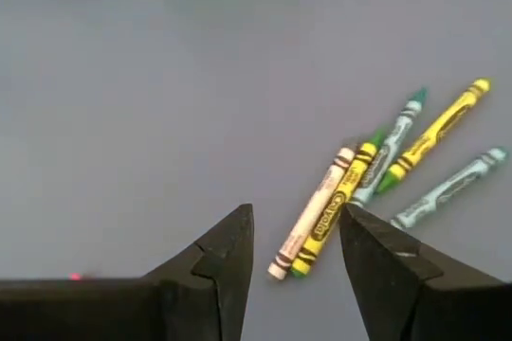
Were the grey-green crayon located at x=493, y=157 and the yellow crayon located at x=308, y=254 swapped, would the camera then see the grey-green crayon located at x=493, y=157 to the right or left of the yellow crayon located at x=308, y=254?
left
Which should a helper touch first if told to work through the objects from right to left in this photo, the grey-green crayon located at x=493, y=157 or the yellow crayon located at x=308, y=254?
the grey-green crayon
